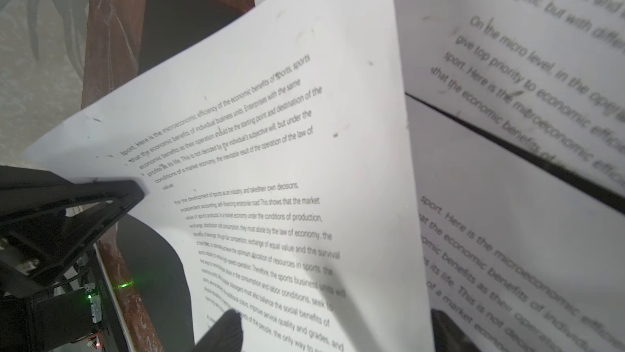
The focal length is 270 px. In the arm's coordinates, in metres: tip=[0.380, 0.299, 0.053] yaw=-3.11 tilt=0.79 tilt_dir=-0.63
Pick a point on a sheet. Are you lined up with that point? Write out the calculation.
Sheet: at (256, 135)
Going straight down, the gripper lands at: (377, 285)
Error right in the picture: about -0.049 m
Error up in the picture: about 0.065 m
Picture right, in the arm's axes = (cos(yaw), sin(yaw)) = (cos(-3.11), sin(-3.11)) = (-1.000, -0.032)
Picture up, in the arm's axes = (-sin(yaw), cos(yaw)) = (0.032, -1.000)
Move = error right * picture right + error up * picture up = -0.049 * (-1.000, -0.032) + 0.065 * (0.032, -1.000) = (0.051, -0.063) m
Target = tip + move = (0.380, 0.299) + (0.051, -0.063) = (0.431, 0.236) m
Length of the move = sqrt(0.051^2 + (-0.063)^2) = 0.081 m
Lined up (within 0.02 m)? 0.081 >= 0.02, so no
